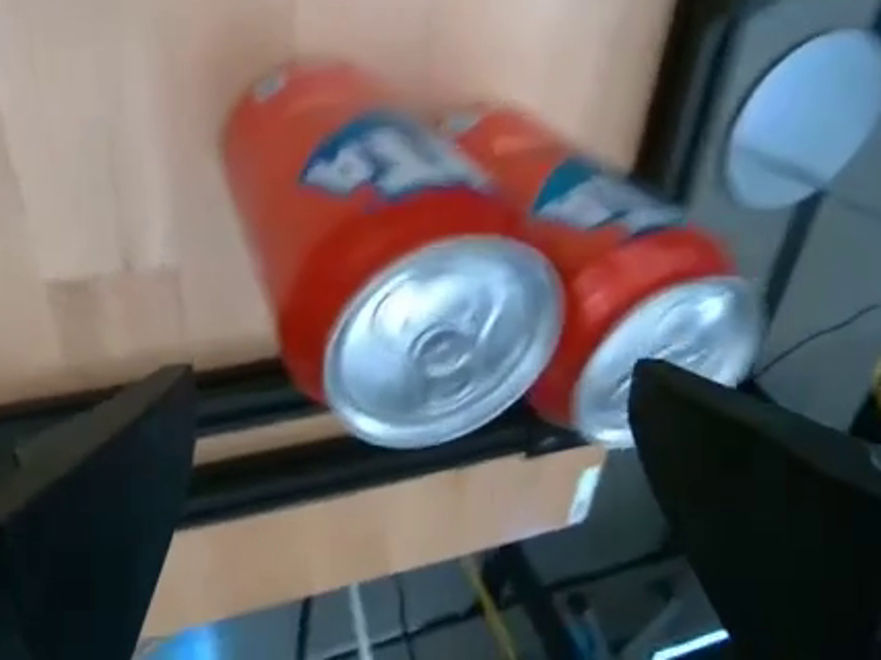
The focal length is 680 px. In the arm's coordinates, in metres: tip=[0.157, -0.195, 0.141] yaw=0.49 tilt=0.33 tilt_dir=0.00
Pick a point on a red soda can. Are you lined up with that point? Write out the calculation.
Red soda can: at (413, 289)
Going straight down, the gripper lands at: (325, 259)
Gap right in the image ~ 0.018 m
Gap up in the image ~ -0.005 m
Image right, in the arm's axes = (cos(yaw), sin(yaw)) = (cos(0.49), sin(0.49)) = (0.882, 0.471)
Image up, in the arm's axes = (-sin(yaw), cos(yaw)) = (-0.471, 0.882)
Move = gap right * image right + gap up * image up = 0.018 * (0.882, 0.471) + (-0.005) * (-0.471, 0.882) = (0.018, 0.004) m
Goal = tip + move = (0.157, -0.195) + (0.018, 0.004) = (0.175, -0.191) m
Distance to move = sqrt(0.018**2 + 0.004**2) = 0.018 m
Lined up (within 0.02 m)? 0.018 < 0.02, so yes
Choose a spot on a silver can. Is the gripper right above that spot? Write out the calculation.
Silver can: at (450, 322)
Going straight down, the gripper lands at: (325, 259)
Gap right in the image ~ 0.028 m
Gap up in the image ~ -0.016 m
Image right, in the arm's axes = (cos(yaw), sin(yaw)) = (cos(0.49), sin(0.49)) = (0.882, 0.471)
Image up, in the arm's axes = (-sin(yaw), cos(yaw)) = (-0.471, 0.882)
Move = gap right * image right + gap up * image up = 0.028 * (0.882, 0.471) + (-0.016) * (-0.471, 0.882) = (0.032, -0.001) m
Goal = tip + move = (0.157, -0.195) + (0.032, -0.001) = (0.189, -0.196) m
Distance to move = sqrt(0.032**2 + (-0.001)**2) = 0.032 m
Lined up (within 0.02 m)? 0.032 >= 0.02, so no
